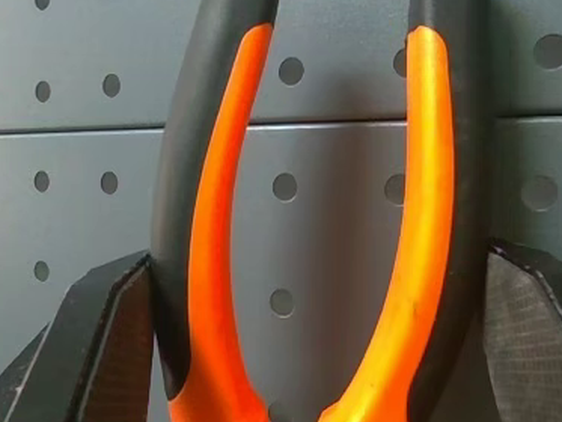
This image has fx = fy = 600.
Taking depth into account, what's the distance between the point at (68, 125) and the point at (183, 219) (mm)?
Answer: Somewhere around 81 mm.
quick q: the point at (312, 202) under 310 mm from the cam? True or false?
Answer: True
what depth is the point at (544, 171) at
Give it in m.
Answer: 0.102 m or so.
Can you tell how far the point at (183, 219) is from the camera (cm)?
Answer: Somewhere near 8.7 cm.
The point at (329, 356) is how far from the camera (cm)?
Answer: The depth is 12.1 cm.
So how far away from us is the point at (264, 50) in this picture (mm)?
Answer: 93 mm.
